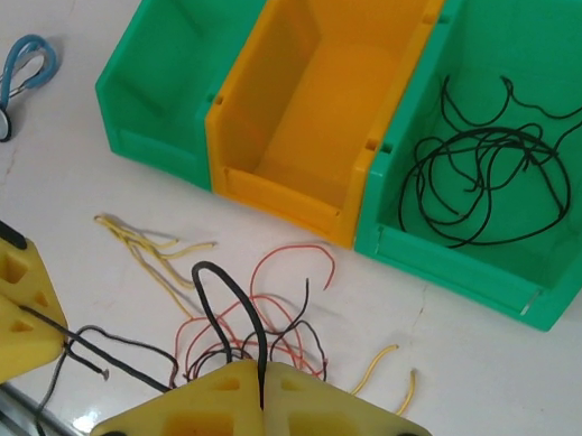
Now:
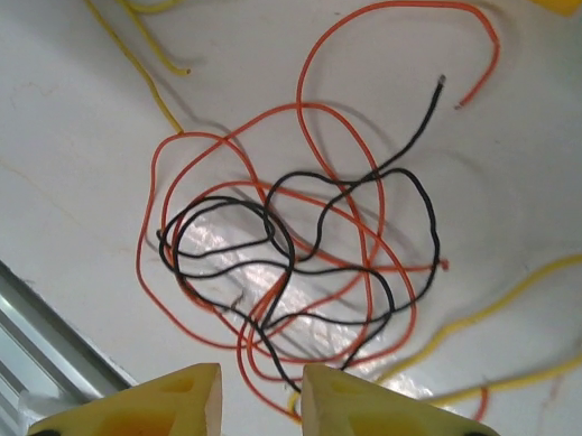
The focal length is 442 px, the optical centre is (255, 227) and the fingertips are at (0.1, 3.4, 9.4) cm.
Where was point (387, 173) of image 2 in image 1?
[297, 324]
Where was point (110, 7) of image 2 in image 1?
[148, 257]
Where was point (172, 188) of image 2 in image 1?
[189, 349]
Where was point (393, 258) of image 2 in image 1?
[310, 368]
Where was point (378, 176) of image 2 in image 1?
[294, 326]
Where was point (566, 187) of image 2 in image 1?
[378, 318]
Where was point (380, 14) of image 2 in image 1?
[283, 251]
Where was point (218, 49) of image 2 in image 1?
[208, 274]
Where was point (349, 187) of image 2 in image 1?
[281, 334]
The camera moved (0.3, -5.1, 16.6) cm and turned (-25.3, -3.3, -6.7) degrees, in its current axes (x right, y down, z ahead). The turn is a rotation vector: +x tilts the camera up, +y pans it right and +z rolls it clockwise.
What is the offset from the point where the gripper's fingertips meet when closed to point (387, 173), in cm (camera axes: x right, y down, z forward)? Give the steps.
Same point in image 1: (297, 324)
Lens distortion: small
Without the rotation = (297, 324) rotated by (25.3, 3.3, 6.7) degrees = (323, 132)
Disparity in x = 323 − 387 = -64 px
Pixels from centre = 323 − 255 = 68 px
Depth = (focal length × move right − pixels from centre × move ahead) ÷ disparity = (442 × 0.3 − 68 × 16.6) ÷ (-64) = (132.6 − 1128.8) ÷ (-64) = -996.2 ÷ (-64) = 15.6 cm
Right of the camera = (x − centre x) × depth ÷ focal length = (387 − 255) × 15.6 ÷ 442 = 4.7 cm
Down from the camera = (y − centre y) × depth ÷ focal length = (173 − 227) × 15.6 ÷ 442 = -1.9 cm
From the fingertips = (right, down, depth) − fingertips = (4.7, -1.9, 15.6) − (0.1, 3.4, 9.4) = (4.6, -5.3, 6.2) cm
If I closed now, would that point be between the fingertips? no
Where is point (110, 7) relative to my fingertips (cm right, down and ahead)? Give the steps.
Same point in image 1: (148, 257)
Lens distortion: small
Without the rotation = (148, 257) rotated by (25.3, 3.3, 6.7) degrees = (177, 42)
Disparity in x = 177 − 110 = 67 px
Pixels from centre = 177 − 255 = -78 px
Depth = (focal length × move right − pixels from centre × move ahead) ÷ disparity = (442 × 0.3 − (-78) × 16.6) ÷ 67 = (132.6 − (-1294.8)) ÷ 67 = 1427.4 ÷ 67 = 21.3 cm
Right of the camera ≈ -7.0 cm
Down from the camera ≈ -10.8 cm
From the fingertips = (right, down, depth) − fingertips = (-7.0, -10.8, 21.3) − (0.1, 3.4, 9.4) = (-7.1, -14.2, 11.9) cm
If I closed now, would that point be between the fingertips? no
